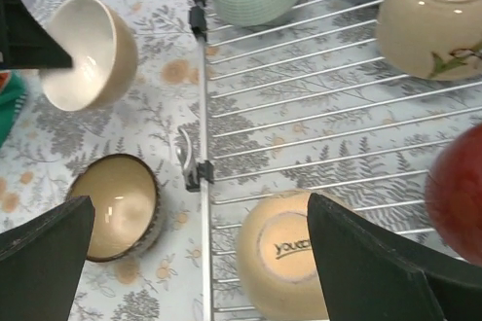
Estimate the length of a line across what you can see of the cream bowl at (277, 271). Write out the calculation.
True size ≈ 8.5 cm
Edge pixels: (269, 197), (286, 320)
Apparent size = √((286 - 269)² + (320 - 197)²) = 124 px
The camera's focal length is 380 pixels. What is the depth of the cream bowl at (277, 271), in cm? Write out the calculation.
Depth = focal length × true size / apparent size = 380 × 8.5 / 124 = 26.0 cm
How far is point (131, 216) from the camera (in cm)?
42.5
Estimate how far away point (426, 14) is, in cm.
29.9
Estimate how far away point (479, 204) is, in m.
0.239
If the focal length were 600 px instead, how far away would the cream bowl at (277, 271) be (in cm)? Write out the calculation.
Depth = focal length × true size / apparent size = 600 × 8.5 / 124 = 41.1 cm
